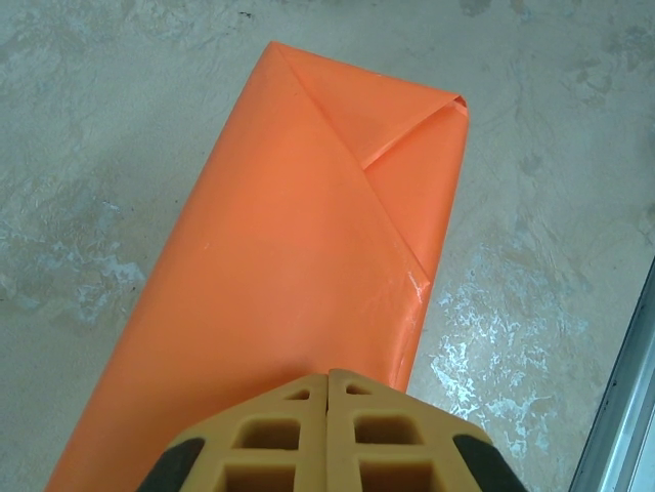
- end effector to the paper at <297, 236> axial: 0.02 m
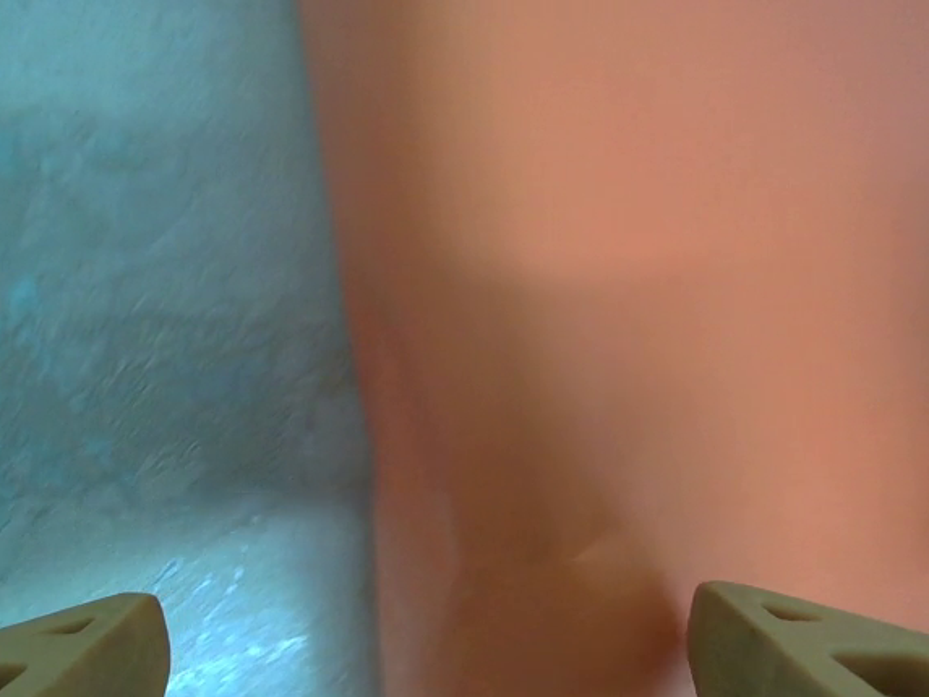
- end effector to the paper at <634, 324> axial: 0.03 m
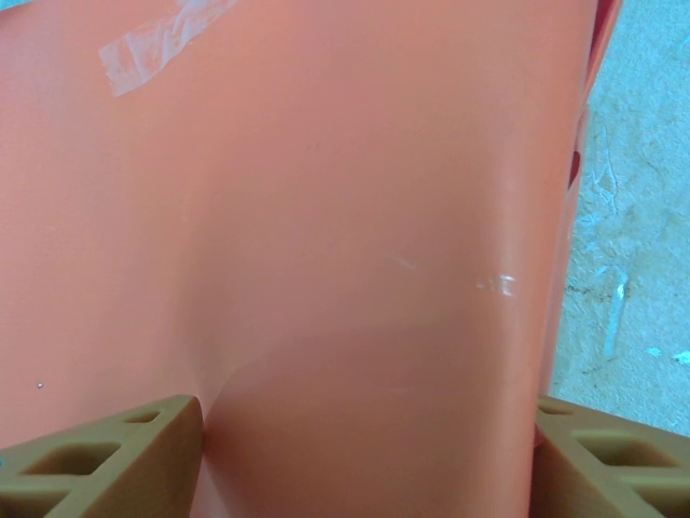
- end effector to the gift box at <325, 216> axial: 0.01 m
